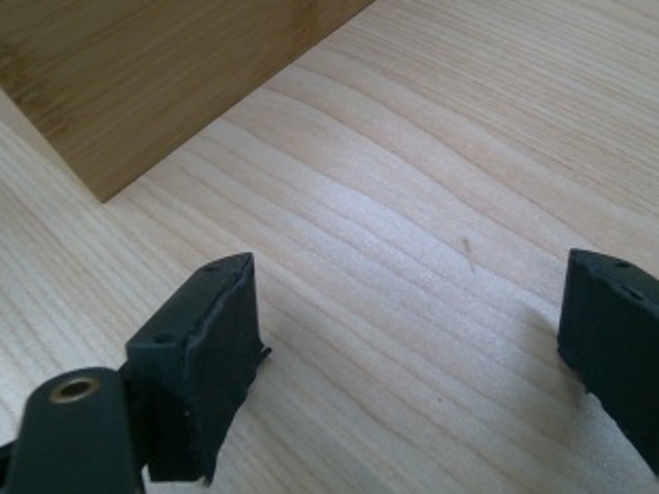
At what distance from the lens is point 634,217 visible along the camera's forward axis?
0.114 m

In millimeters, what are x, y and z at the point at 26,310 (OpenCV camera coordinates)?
(-72, 15, 115)

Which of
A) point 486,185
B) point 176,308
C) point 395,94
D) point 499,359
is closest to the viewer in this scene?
point 176,308

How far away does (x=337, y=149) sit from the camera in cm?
13.4

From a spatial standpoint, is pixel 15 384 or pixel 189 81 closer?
pixel 15 384

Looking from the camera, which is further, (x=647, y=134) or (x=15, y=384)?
(x=647, y=134)

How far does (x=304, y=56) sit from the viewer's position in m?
0.156

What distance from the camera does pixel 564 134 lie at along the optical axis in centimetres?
13.0

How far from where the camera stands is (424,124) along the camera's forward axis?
0.447 ft

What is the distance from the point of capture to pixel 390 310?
4.23 inches

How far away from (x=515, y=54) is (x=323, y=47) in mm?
65

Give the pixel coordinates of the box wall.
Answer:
(134, 68)

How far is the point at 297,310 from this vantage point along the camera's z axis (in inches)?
4.31

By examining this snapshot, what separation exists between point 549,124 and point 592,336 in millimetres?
81

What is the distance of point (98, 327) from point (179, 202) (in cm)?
3.7

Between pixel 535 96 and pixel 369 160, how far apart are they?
0.190 ft

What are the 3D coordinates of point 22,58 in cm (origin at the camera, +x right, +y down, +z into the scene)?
(-6.0, -3.7, 9.6)

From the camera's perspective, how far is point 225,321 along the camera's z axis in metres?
0.073
